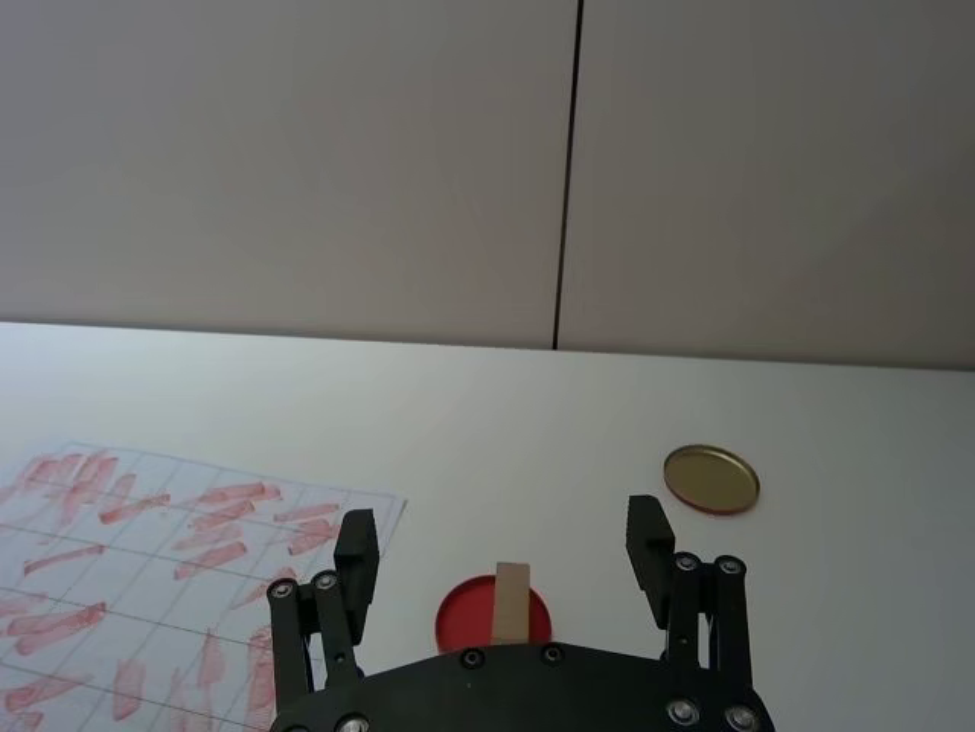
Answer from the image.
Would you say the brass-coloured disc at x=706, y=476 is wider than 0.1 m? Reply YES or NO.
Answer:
NO.
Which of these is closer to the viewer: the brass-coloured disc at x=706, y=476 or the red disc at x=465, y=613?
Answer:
The red disc.
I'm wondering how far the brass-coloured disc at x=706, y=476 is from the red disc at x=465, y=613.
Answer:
About 20.4 cm.
